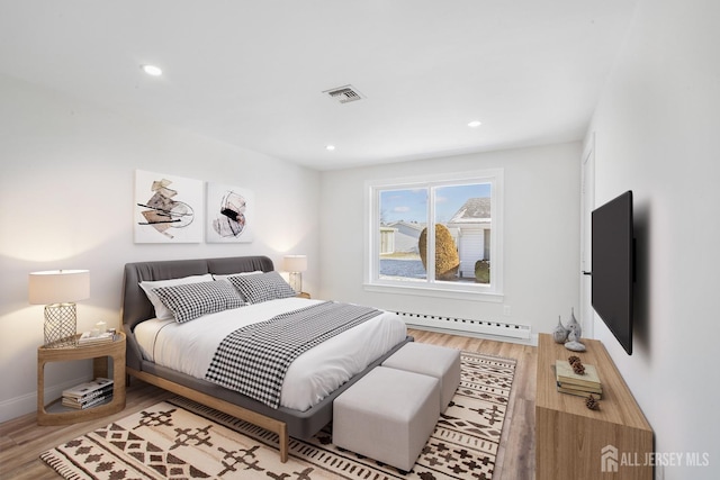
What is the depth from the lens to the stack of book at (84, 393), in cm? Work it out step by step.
Edge pixels: (61, 404), (114, 385)
Actual size across the line of sight ≈ 41.8 cm
Size in the image = sqrt((114 - 61)^2 + (404 - 385)^2) = 56 px
Focal length ≈ 330 px
Distance from the camera = focal length * actual size / size in the image = 330 * 41.8 / 56 = 246.3 cm
